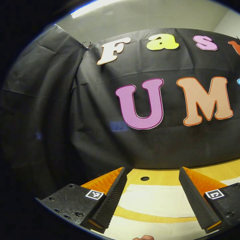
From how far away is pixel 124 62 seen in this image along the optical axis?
64.4 cm

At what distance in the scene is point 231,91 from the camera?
1.150ft

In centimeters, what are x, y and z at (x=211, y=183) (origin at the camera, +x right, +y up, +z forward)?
(8.4, -7.7, 5.9)

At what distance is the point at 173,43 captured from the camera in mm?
520

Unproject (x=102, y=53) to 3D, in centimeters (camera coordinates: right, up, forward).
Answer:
(-20.5, 62.5, 75.3)

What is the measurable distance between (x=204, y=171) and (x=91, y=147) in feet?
2.425

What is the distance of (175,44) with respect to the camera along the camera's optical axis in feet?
1.689

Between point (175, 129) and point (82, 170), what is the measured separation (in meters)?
0.795

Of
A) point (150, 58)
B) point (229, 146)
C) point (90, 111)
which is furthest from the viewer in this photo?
point (90, 111)

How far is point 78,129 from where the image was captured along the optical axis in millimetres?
763

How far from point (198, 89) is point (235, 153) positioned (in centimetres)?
52.9

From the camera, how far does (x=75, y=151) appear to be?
30.18 inches

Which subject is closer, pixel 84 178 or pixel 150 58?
pixel 150 58

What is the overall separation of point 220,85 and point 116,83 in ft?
2.136

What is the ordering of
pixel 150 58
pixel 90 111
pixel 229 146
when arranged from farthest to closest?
pixel 90 111 > pixel 150 58 > pixel 229 146

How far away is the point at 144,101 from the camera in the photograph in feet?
1.921

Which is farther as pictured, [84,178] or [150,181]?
[84,178]

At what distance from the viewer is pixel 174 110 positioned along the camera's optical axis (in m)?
0.512

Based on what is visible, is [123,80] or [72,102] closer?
[123,80]

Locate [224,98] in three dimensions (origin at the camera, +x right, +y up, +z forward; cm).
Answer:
(57.6, 15.0, 37.4)

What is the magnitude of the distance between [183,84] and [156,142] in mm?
405

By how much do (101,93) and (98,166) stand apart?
1.901ft

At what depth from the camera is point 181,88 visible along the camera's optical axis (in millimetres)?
489
